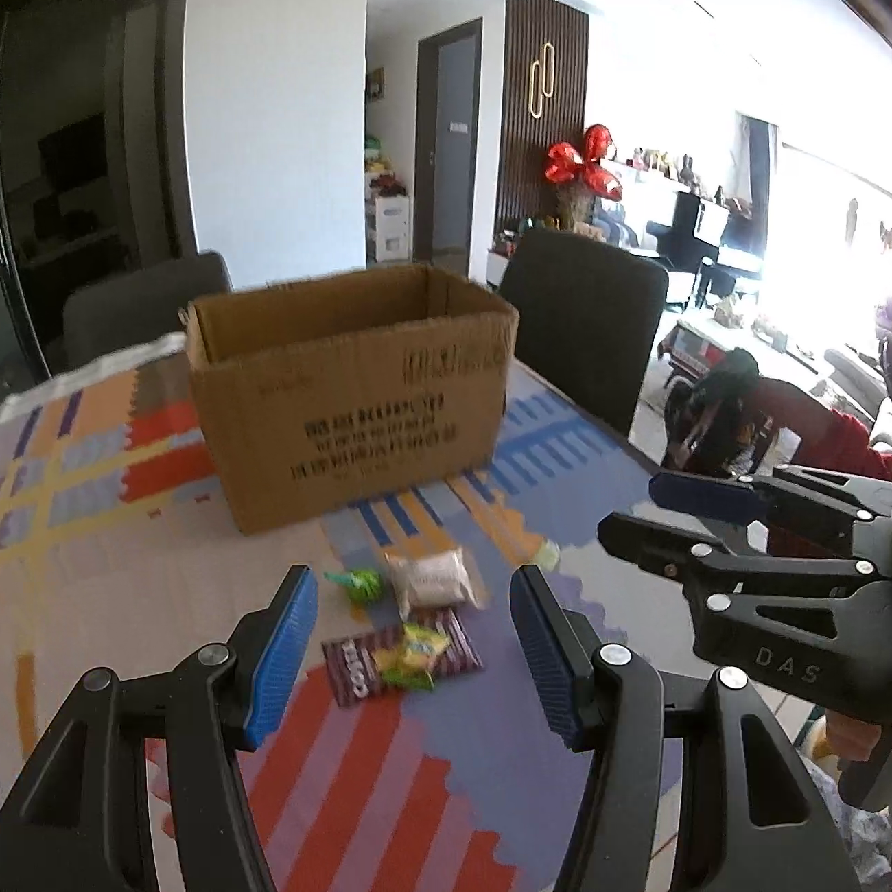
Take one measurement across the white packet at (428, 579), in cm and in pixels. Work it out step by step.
Real size ~ 5.3 cm
Edge pixels: (392, 586), (469, 573)
Size in the image = sqrt((469 - 392)**2 + (586 - 573)**2) = 78 px
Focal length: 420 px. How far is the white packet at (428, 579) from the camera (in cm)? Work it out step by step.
Distance from the camera = focal length * real size / size in the image = 420 * 5.3 / 78 = 28.5 cm
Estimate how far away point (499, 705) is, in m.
0.230
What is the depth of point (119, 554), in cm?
30.0
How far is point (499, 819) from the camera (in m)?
0.174
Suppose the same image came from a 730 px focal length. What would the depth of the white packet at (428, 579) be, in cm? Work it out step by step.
Distance from the camera = focal length * real size / size in the image = 730 * 5.3 / 78 = 49.6 cm
